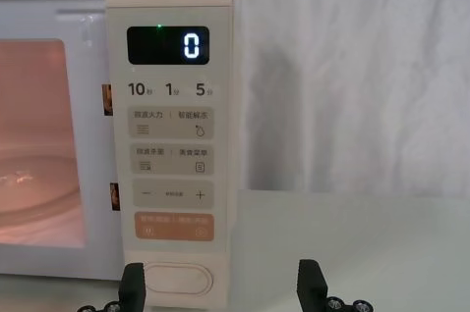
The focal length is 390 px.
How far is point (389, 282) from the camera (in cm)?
36.3
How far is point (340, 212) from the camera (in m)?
0.488
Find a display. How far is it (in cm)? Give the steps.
Location: (169, 44)
Edge pixels: (127, 45), (209, 45)
Apparent size = 209 − 127 = 82 px
True size ≈ 5.3 cm
Depth = focal length × true size / apparent size = 390 × 5.3 / 82 = 25.2 cm
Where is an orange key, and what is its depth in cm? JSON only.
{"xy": [175, 225], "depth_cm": 28.7}
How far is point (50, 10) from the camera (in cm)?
24.6
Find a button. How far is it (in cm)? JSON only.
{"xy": [176, 282], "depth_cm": 30.4}
